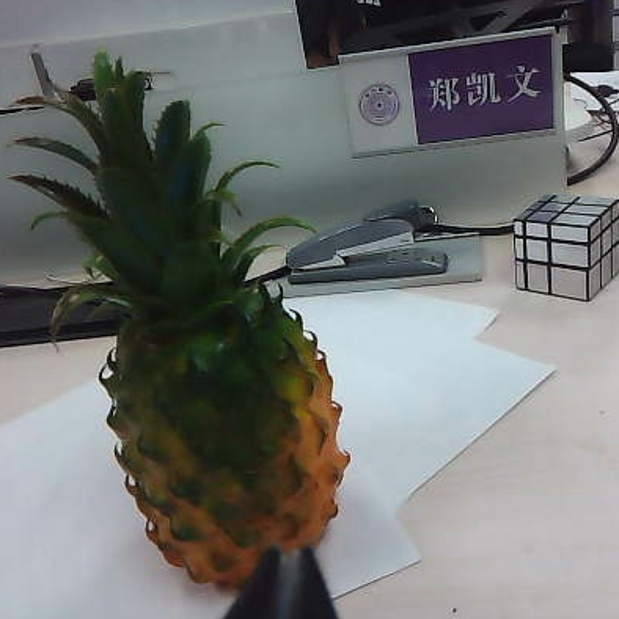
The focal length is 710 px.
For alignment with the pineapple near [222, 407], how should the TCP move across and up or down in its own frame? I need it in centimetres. left 4, down 10
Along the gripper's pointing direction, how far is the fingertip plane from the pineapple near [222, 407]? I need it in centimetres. 14
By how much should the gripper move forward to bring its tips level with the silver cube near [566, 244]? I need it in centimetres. 38
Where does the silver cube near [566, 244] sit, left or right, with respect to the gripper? right
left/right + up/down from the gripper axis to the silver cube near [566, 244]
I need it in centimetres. right 15, down 16
